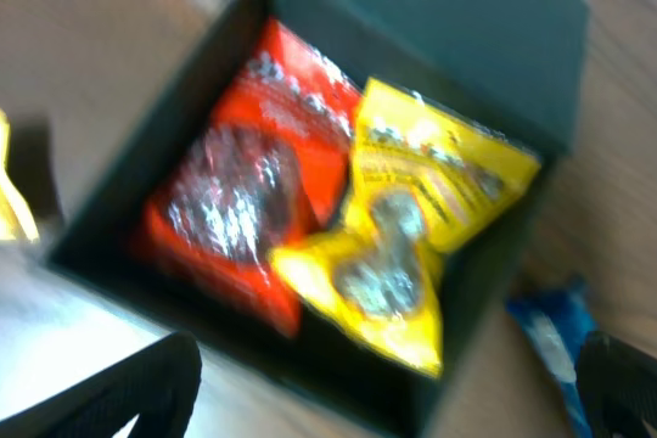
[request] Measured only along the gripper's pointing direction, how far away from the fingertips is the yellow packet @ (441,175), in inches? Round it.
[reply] 6 inches
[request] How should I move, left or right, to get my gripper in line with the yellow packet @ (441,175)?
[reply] Right
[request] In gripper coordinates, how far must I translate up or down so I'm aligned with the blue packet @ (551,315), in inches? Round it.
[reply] Down by 4 inches
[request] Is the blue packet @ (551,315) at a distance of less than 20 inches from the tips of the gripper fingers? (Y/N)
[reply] Y
